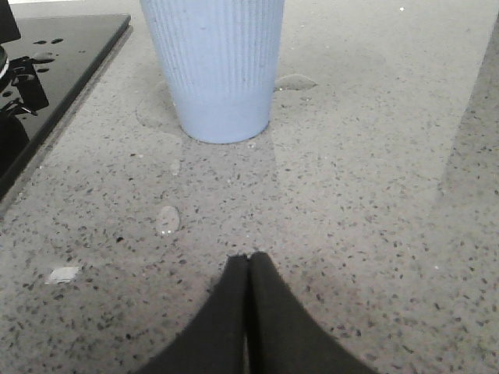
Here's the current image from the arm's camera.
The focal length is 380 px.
Measure how far the pale blue ribbed cup at x=219, y=70 is from the gripper's fingertips. (in centimeters) Roughly is fine. 11 cm.
